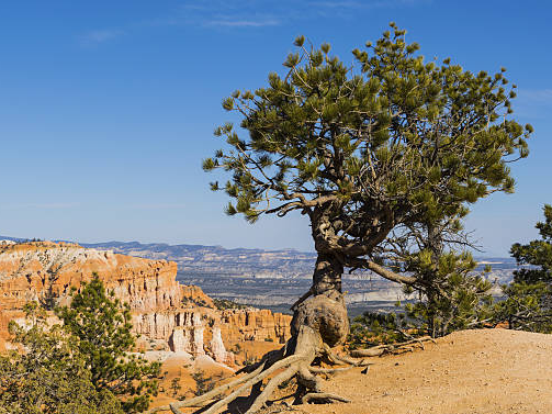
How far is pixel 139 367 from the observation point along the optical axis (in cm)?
2025

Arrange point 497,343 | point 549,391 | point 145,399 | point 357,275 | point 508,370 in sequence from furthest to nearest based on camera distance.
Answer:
point 145,399 > point 357,275 > point 497,343 > point 508,370 > point 549,391

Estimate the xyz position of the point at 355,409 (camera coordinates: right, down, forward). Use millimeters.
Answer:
(1152, 2933, 6888)

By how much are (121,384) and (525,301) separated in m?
15.8

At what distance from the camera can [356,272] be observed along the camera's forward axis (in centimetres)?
1212

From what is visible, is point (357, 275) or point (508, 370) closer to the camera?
point (508, 370)

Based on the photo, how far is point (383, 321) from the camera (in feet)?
42.5

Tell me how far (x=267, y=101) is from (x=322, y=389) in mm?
5737

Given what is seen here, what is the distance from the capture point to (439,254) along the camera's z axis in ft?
38.2

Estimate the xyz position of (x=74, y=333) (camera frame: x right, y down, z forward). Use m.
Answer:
(-8.08, 5.06, 19.41)

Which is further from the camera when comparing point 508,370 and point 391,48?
point 391,48

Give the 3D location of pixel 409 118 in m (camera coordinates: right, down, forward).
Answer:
(2.98, -1.98, 10.48)

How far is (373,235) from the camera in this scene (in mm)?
10034

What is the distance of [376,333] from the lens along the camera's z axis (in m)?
12.1

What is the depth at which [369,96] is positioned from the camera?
898 centimetres

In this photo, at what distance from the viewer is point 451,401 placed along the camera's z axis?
6.63 m

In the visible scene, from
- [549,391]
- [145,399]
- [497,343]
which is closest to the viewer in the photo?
[549,391]

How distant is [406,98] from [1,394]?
1334 cm

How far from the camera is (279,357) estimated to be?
9363 millimetres

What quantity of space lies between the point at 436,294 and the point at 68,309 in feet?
51.1

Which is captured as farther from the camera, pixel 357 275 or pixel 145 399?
pixel 145 399

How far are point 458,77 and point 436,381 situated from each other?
9615 millimetres

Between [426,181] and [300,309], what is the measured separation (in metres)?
3.61
